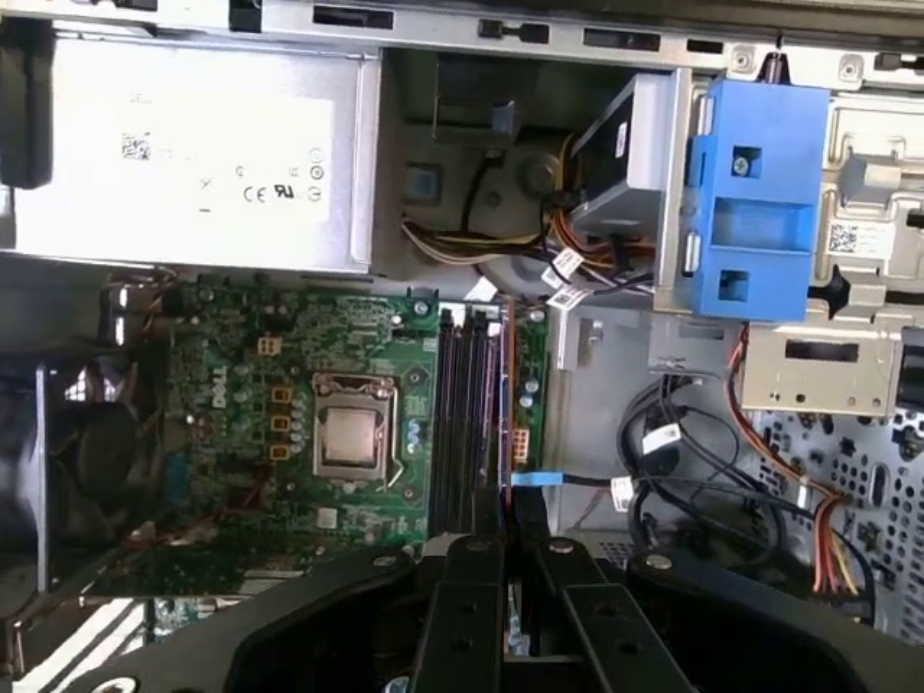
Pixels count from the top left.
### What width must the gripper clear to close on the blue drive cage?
About 4.2 centimeters

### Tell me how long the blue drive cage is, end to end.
About 8.1 centimeters

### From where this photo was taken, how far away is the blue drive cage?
About 20.2 centimeters

